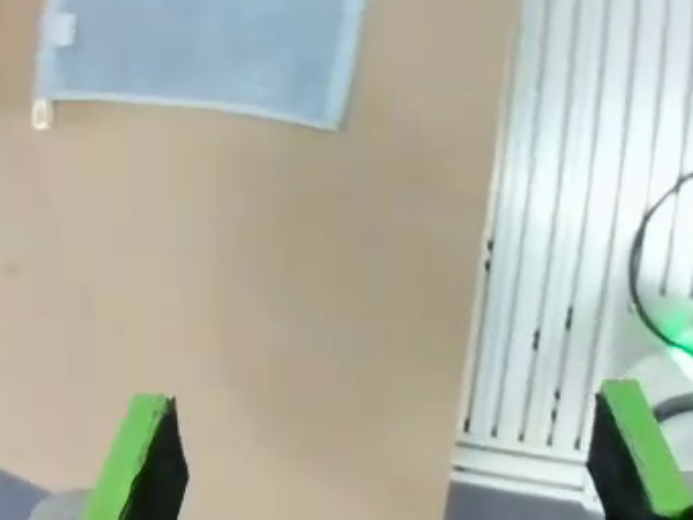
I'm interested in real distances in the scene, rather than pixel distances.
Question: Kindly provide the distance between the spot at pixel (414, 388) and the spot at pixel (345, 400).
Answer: Approx. 6.6 centimeters

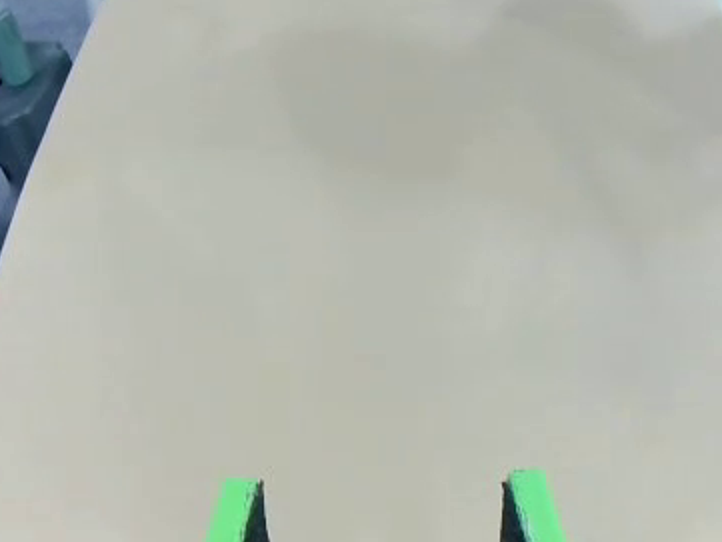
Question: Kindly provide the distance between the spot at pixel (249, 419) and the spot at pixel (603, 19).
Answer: Approx. 48.1 centimeters

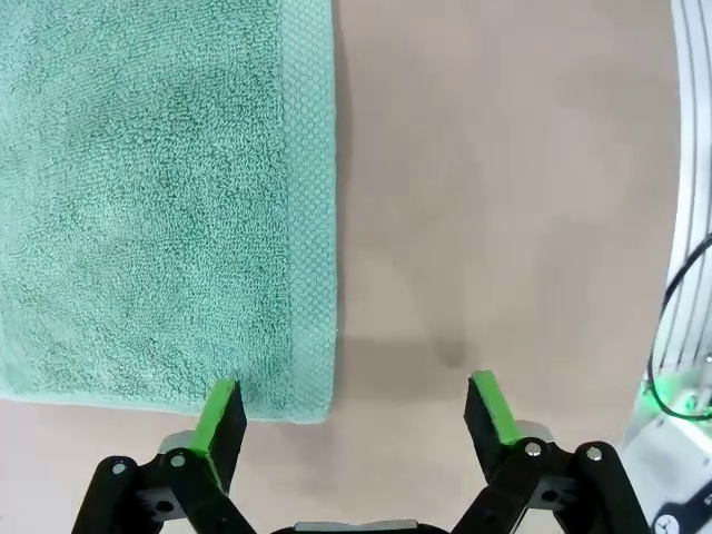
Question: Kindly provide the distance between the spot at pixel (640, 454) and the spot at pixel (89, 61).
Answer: Approx. 53.0 centimeters

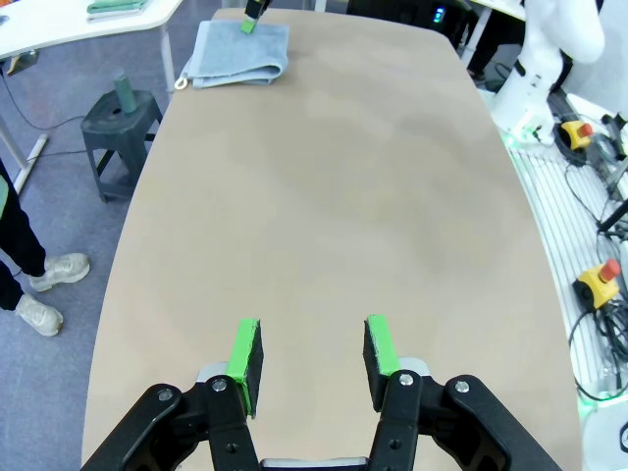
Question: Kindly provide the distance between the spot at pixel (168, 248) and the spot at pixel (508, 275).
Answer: Approx. 44.4 centimeters

